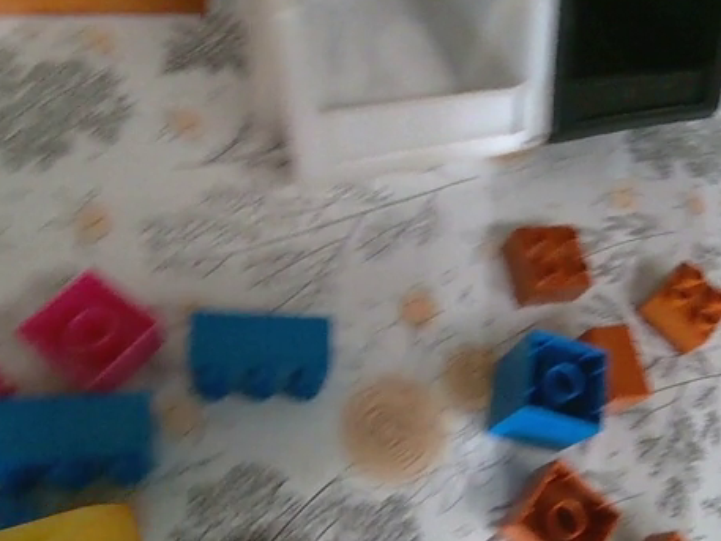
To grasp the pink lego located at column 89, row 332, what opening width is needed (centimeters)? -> About 3.5 cm.
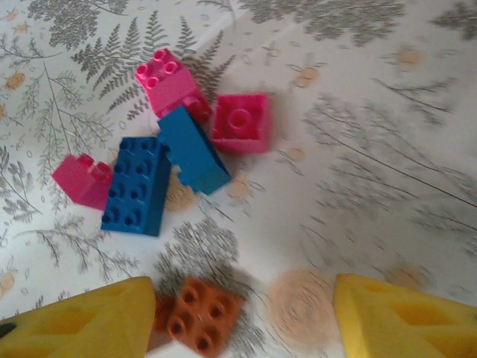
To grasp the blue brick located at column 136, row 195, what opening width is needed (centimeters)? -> About 3.4 cm.
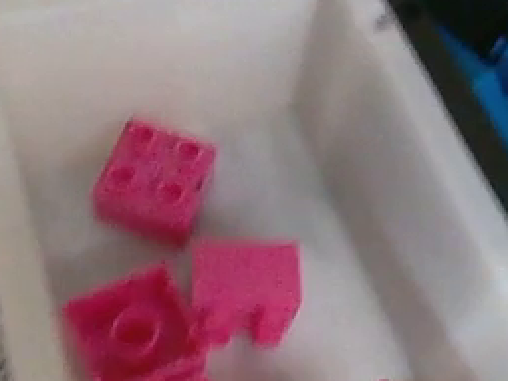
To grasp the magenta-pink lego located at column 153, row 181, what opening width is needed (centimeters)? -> About 3.2 cm.
